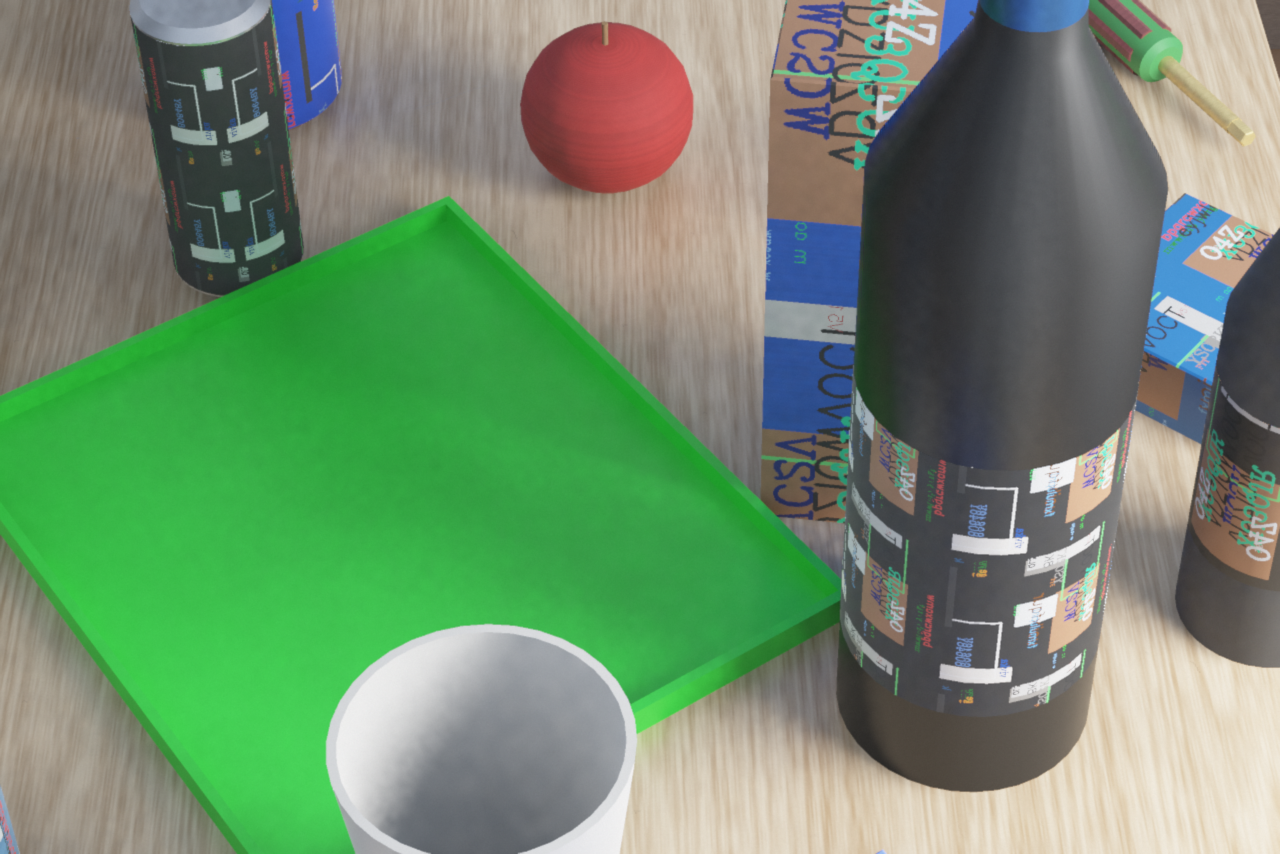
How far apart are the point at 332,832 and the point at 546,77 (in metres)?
0.349

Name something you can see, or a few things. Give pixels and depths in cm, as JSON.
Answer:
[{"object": "can", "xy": [219, 139], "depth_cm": 106.8}]

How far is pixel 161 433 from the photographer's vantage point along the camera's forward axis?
3.513 feet

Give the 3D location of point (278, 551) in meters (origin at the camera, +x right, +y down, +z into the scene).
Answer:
(-0.132, 0.046, 1.026)

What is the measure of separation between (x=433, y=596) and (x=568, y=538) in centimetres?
5.6

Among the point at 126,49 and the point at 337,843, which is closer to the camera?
the point at 337,843

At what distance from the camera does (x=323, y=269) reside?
1.131 m

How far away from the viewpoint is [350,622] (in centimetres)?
100.1

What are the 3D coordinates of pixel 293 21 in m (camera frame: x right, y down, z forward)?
(-0.144, -0.168, 1.163)

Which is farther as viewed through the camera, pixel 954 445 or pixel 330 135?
pixel 330 135

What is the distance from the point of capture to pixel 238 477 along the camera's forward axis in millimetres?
1053

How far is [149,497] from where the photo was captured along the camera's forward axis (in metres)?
1.047

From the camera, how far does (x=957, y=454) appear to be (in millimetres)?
837

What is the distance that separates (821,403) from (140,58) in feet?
0.956

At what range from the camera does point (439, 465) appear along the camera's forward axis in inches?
41.59

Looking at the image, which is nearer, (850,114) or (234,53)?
(850,114)

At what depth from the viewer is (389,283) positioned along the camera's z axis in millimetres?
1130

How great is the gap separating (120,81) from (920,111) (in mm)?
540
